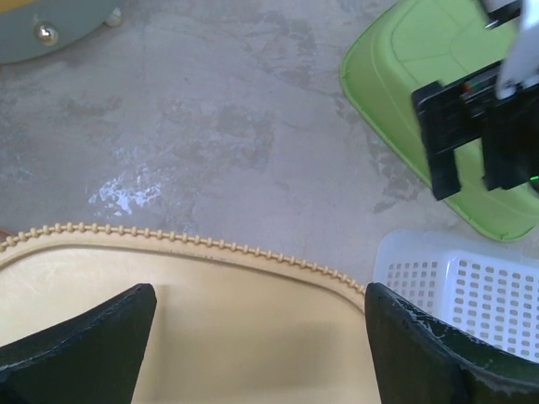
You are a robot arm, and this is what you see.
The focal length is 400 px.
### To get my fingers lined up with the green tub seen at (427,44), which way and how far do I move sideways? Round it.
Right 18 cm.

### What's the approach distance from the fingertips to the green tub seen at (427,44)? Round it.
40 cm.

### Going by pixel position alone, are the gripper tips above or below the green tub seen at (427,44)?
Below.

